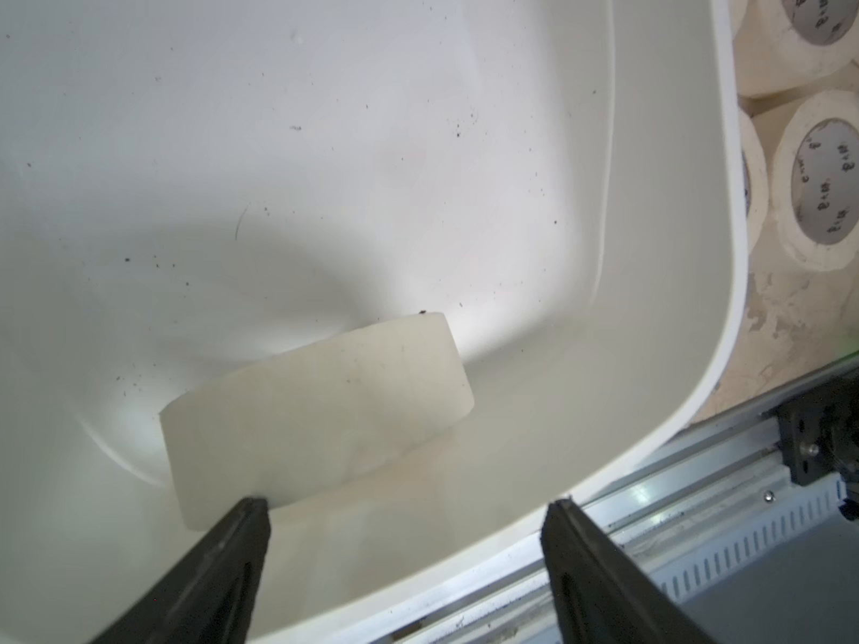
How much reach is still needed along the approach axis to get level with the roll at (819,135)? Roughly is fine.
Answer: 22 centimeters.
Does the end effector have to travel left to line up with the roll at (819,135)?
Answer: No.
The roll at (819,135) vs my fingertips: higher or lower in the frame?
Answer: Higher.
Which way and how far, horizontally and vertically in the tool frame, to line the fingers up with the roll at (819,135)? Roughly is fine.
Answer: 29 centimeters right, then 8 centimeters up.
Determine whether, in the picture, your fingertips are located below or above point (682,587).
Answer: Above.
